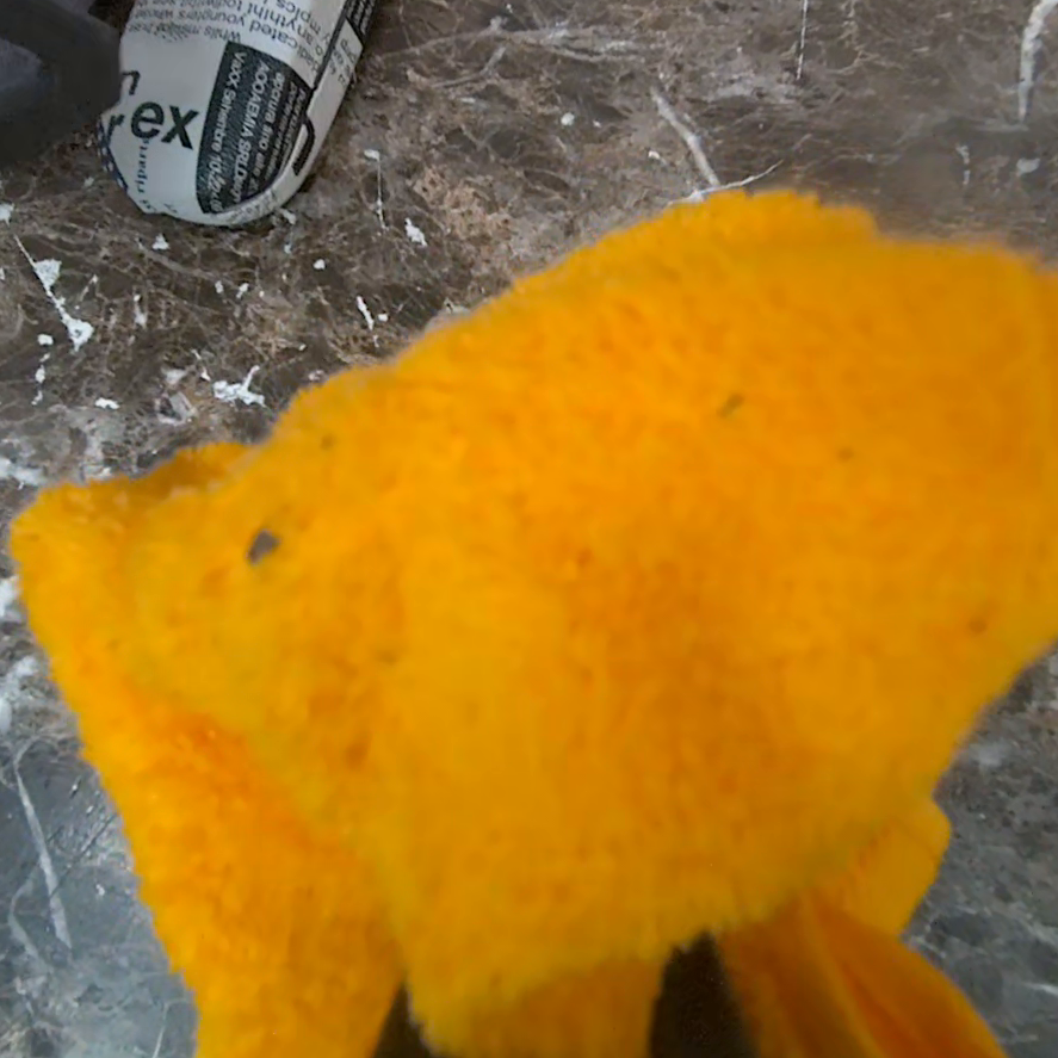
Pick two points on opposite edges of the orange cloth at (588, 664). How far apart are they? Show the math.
Actual size ≈ 10.0 cm
Opposite edges: (53, 664), (1026, 664)
Apparent size = 1026 - 53 = 973 px
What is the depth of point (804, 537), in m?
0.064
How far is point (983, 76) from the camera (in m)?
0.237
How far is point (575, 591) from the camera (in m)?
0.064
